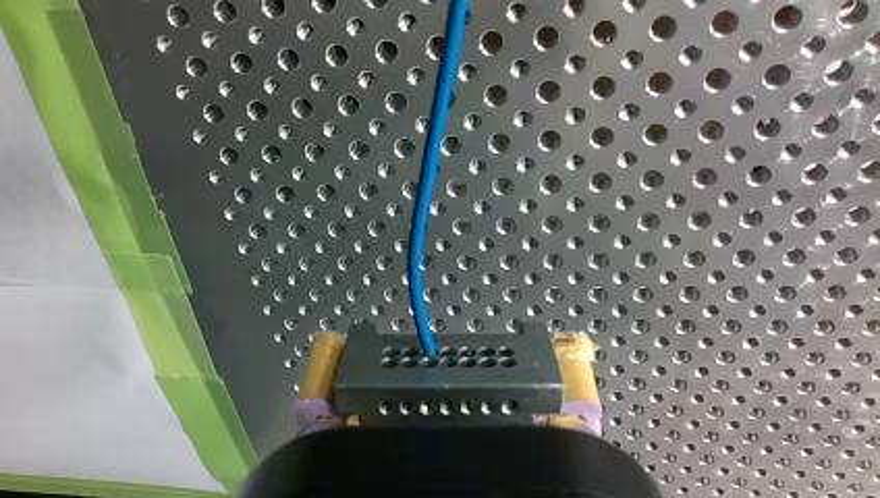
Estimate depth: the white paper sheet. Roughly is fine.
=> 41 cm or so.
